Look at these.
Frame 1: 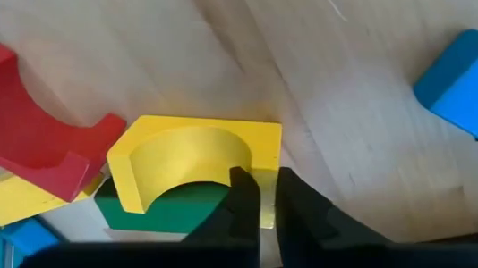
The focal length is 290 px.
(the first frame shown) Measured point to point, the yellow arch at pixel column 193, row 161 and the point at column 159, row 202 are 2.7 centimetres apart.
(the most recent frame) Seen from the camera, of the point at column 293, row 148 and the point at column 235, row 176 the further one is the point at column 293, row 148.
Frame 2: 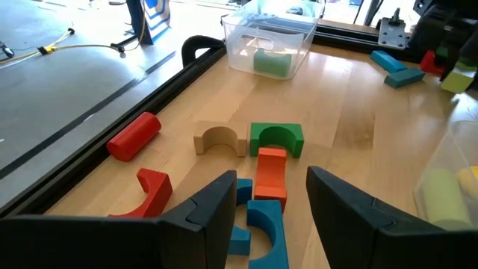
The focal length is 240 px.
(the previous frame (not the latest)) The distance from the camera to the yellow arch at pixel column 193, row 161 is 12.6 centimetres.
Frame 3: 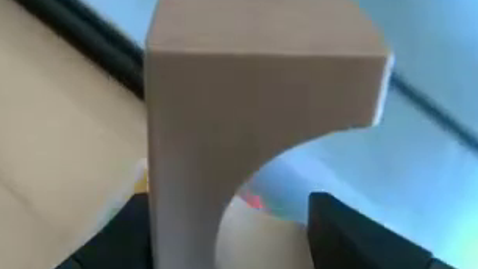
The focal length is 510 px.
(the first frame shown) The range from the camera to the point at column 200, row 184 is 13.4 centimetres.
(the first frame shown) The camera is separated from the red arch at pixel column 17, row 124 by 12.1 centimetres.
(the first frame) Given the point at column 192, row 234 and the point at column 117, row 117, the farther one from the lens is the point at column 117, row 117.
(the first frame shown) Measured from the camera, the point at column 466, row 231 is 13.2 centimetres away.
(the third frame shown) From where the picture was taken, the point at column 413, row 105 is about 186.0 centimetres away.
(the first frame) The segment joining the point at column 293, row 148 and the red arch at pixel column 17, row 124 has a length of 11.6 centimetres.
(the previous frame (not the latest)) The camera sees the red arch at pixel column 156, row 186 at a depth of 22.5 centimetres.
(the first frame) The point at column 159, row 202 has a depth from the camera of 13.3 centimetres.
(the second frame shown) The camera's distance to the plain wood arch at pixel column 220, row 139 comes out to 30.1 centimetres.
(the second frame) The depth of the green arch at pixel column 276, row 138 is 29.6 centimetres.
